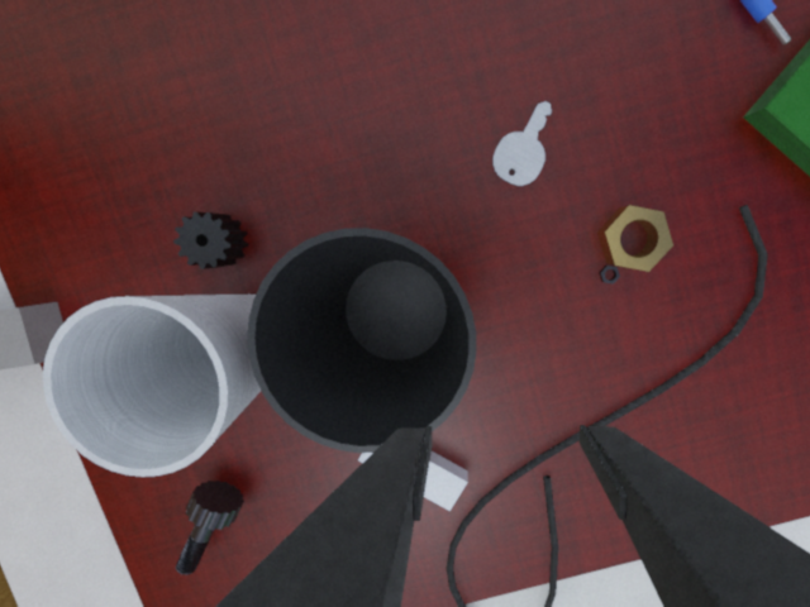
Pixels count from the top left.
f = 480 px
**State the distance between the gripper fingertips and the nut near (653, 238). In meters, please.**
About 0.176 meters

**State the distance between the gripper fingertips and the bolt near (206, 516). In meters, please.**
About 0.225 meters

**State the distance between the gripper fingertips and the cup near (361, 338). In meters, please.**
About 0.165 meters

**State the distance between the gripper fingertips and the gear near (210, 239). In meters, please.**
About 0.204 meters

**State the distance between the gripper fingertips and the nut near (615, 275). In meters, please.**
About 0.167 meters

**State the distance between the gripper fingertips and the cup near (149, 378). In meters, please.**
About 0.193 meters

